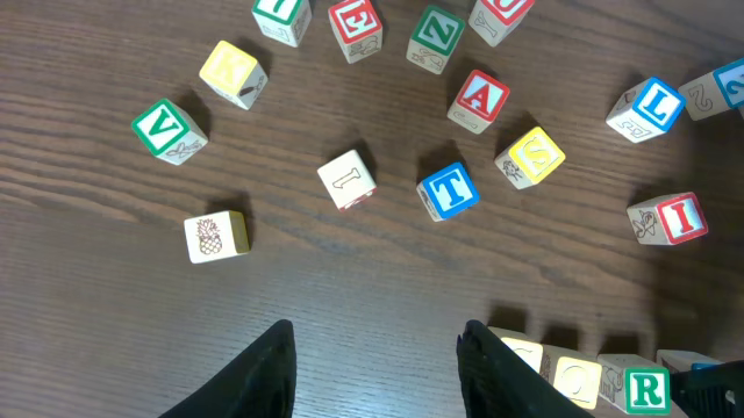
Trimming the image from the top edge downward, which of the red-edged block at (680, 213) or the yellow block at (228, 67) stays visible longer?
[A] the yellow block
[B] the red-edged block

B

Is pulling the red-edged block at (680, 213) to the left in the photo a way to move it away from the pineapple block at (215, 230)?
[A] yes
[B] no

B

The arm sets a ruler down so it separates the pineapple block at (215, 230) from the red-edged block at (680, 213). Which side of the ruler is the red-edged block at (680, 213) on in the image, right or left?
[A] left
[B] right

B

If you covered the half of the photo that doesn't show the yellow block at (228, 67), which half would stay visible, right or left?
[A] right
[B] left

B

